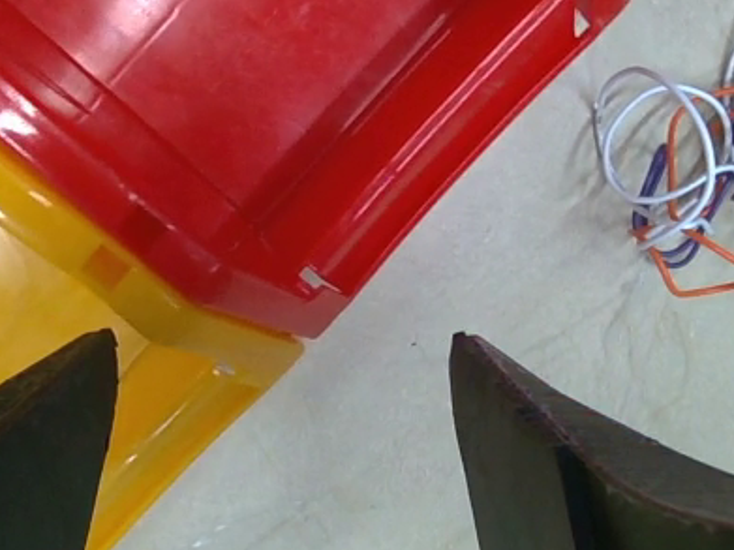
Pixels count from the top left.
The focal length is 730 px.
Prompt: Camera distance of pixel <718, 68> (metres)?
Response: 0.230

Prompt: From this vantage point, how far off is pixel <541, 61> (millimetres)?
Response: 178

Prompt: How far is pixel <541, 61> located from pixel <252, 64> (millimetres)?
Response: 77

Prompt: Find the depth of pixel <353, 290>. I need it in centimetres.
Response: 18.3

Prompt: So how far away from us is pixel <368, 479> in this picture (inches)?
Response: 9.5

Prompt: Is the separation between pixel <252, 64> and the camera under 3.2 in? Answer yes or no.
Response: No.

